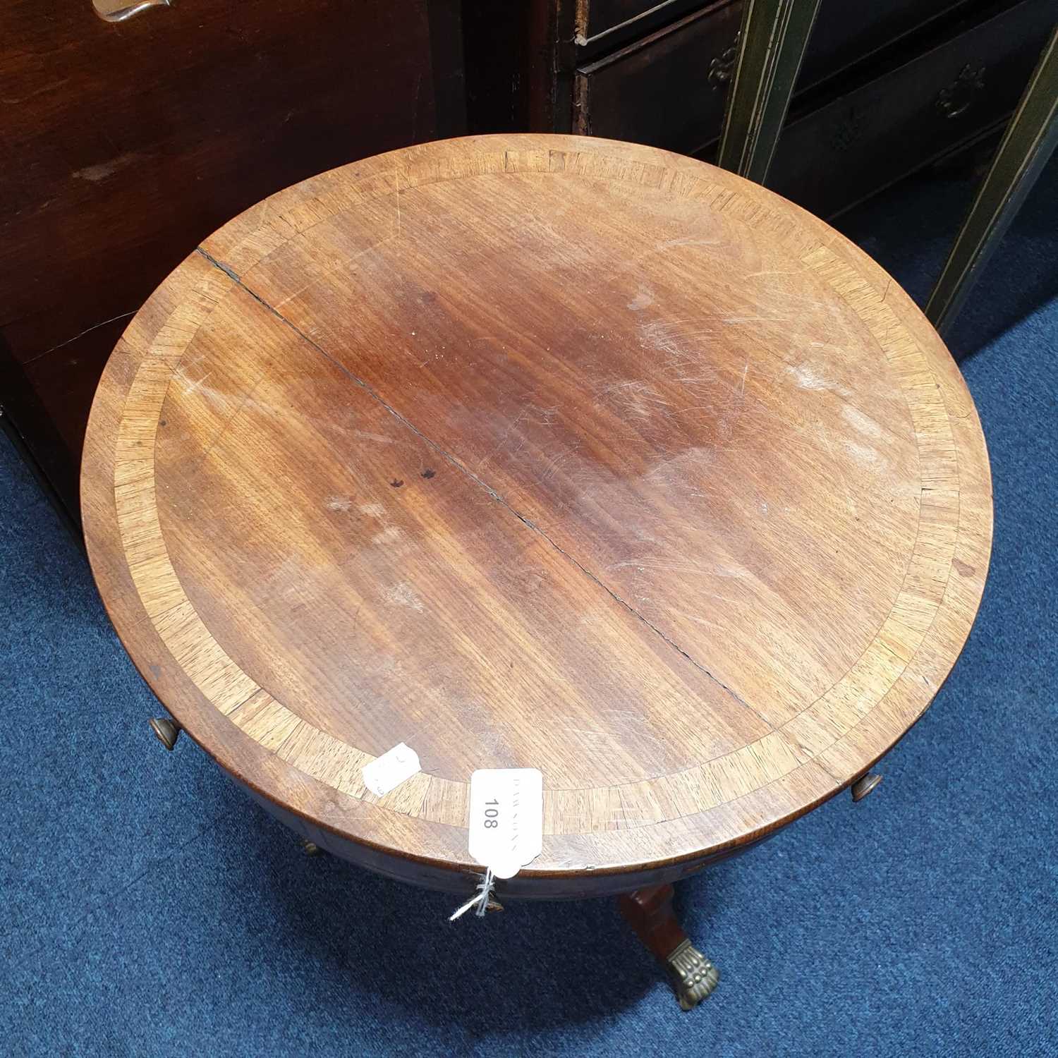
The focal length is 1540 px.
1. i wonder if the white auction tag seen at (x=506, y=818) is wider than 2.4 cm
(yes/no)
Yes.
2. how wide the circular tabletop is in centimetres?
Around 56.4 cm.
3. Say the depth of the circular tabletop. Give it in centimetres.
Around 96.3 cm.
